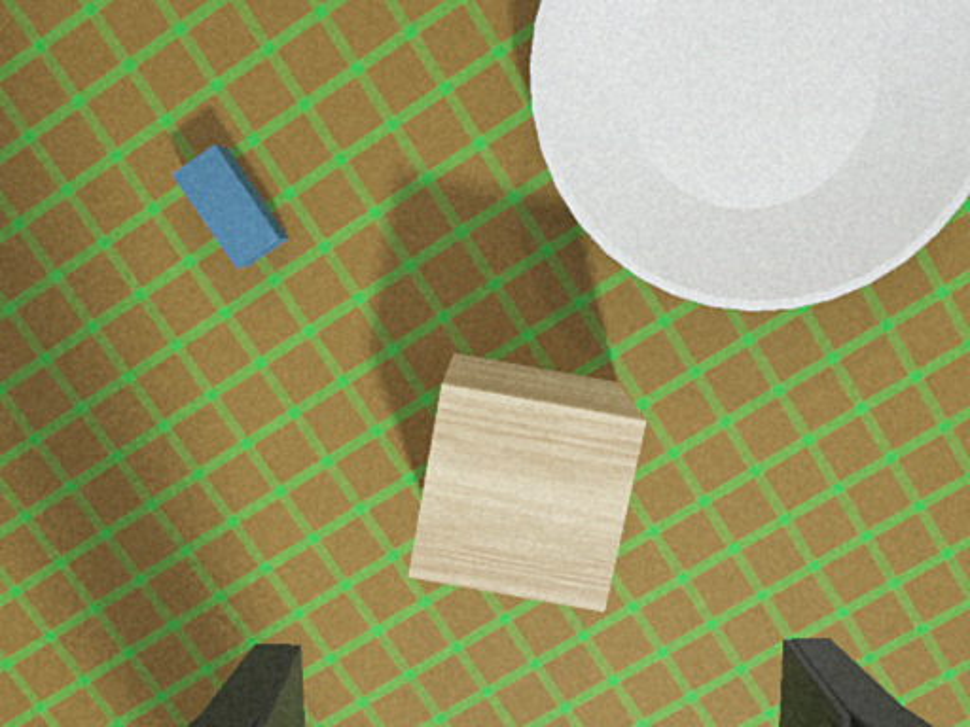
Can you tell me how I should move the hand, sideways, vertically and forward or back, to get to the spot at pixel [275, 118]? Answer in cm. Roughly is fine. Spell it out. Eight centimetres left, then eleven centimetres up, then sixteen centimetres forward
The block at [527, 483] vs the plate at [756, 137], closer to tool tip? The block
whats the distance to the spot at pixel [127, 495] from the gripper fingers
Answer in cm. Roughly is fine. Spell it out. Twenty-two centimetres
